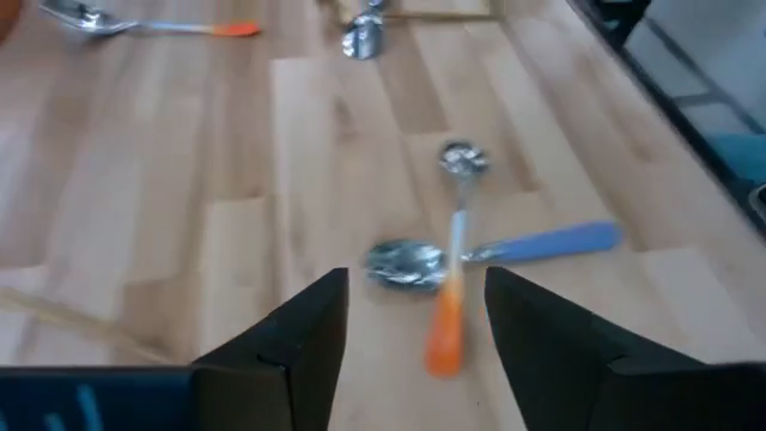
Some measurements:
Q: Where is the blue handle at column 596, row 235 left-right relative to the gripper fingers, and how far, in centimetres? Use signs: + is right.
A: +12.1
Q: Distance from the jaw tips to the blue handle at column 596, row 235 along the approach axis, in centimetres?
A: 12.7
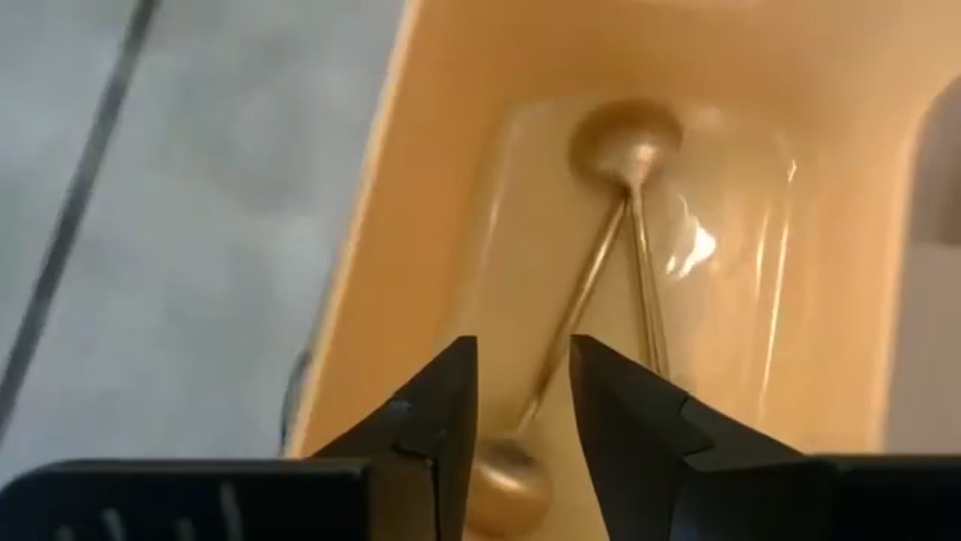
Q: Distance from the jaw tips to the spoon at column 512, row 487 along the approach axis, in centimetres?
A: 2.8
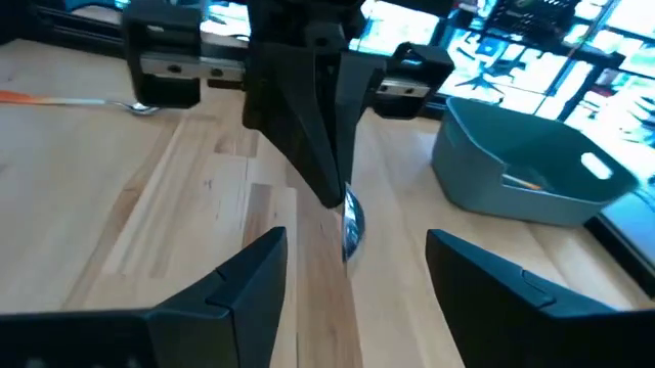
Q: Distance from the jaw tips to the spoon at column 10, row 97 along the approach axis, in centimetres?
A: 23.8
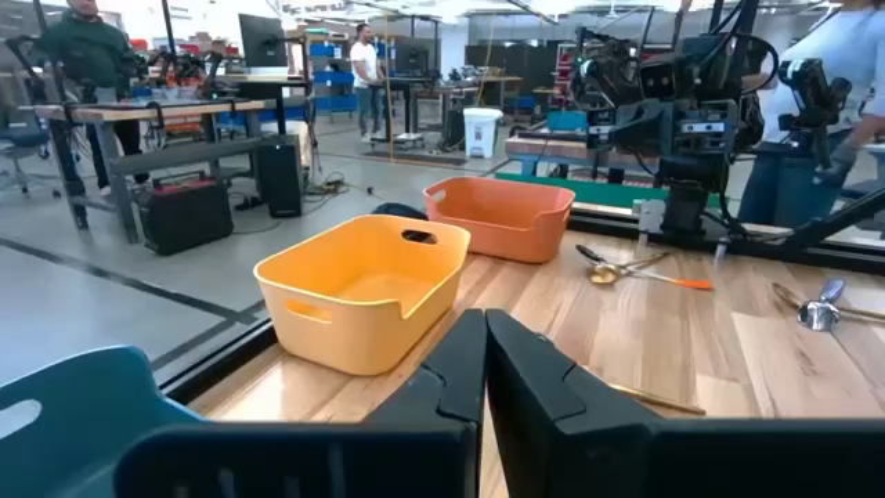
Q: Distance from the jaw tips to the orange bin at column 361, row 284 along the approach axis, in centimetres?
A: 39.1
